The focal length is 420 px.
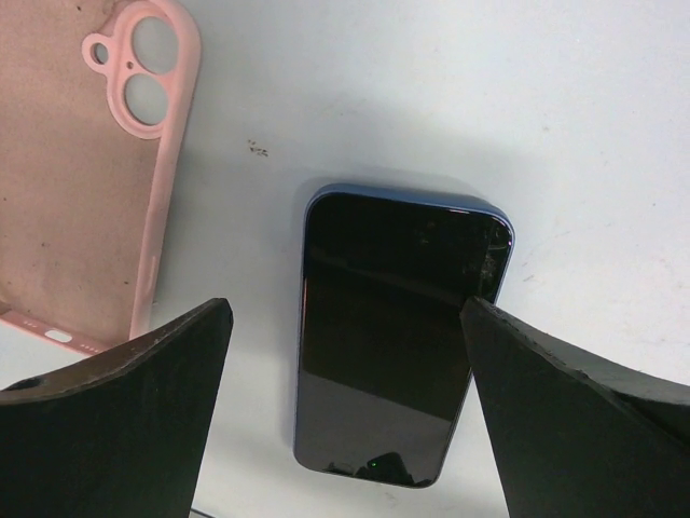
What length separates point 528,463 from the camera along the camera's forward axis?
0.320 ft

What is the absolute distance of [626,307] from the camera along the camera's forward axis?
157 mm

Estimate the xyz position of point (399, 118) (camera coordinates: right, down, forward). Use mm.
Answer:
(17, -46, 140)

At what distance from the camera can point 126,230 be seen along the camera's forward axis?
0.169m

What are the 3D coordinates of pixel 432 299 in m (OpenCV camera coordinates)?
(0.031, 0.016, 0.158)

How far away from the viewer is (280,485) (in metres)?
0.237

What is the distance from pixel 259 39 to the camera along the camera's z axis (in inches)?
5.35

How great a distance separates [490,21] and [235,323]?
151 millimetres

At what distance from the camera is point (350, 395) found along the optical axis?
0.610ft

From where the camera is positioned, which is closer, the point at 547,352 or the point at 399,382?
the point at 547,352

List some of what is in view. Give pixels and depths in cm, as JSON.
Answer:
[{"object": "phone", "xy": [399, 335], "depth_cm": 16.7}, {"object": "pink case", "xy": [76, 185], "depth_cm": 16.4}]

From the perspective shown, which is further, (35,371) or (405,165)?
(35,371)

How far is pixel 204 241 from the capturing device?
17.1 cm

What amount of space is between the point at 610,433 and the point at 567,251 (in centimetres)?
9.7

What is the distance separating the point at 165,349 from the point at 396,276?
8.4 cm

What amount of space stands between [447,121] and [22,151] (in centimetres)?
15.8

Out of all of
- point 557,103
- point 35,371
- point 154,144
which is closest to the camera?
point 557,103

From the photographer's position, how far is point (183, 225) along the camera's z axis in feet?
0.555
